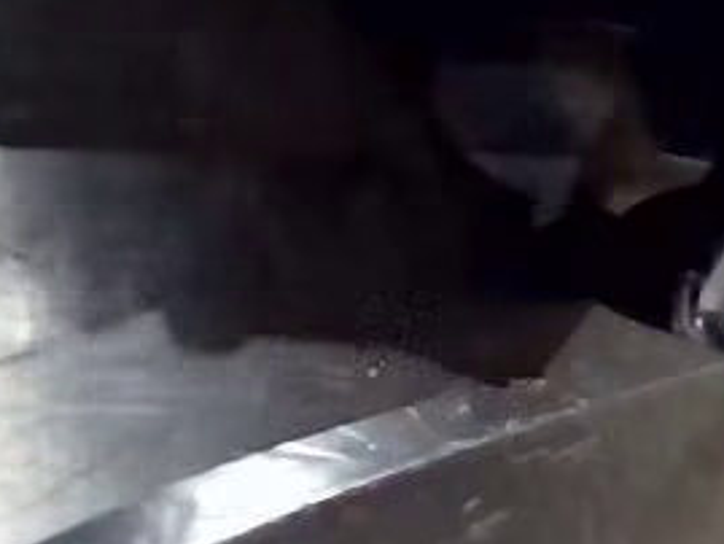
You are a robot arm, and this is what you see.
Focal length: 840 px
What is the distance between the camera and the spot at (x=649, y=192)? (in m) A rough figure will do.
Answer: The camera is 0.11 meters from the spot at (x=649, y=192).
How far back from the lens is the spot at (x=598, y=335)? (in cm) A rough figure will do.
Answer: Around 12 centimeters.
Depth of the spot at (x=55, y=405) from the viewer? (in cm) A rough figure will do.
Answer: The camera is 8 centimeters from the spot at (x=55, y=405).
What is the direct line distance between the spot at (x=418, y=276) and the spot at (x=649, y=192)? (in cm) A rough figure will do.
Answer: Roughly 3 centimeters.
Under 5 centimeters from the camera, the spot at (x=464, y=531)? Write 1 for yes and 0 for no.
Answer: 0
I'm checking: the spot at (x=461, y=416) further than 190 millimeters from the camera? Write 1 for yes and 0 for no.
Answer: 0
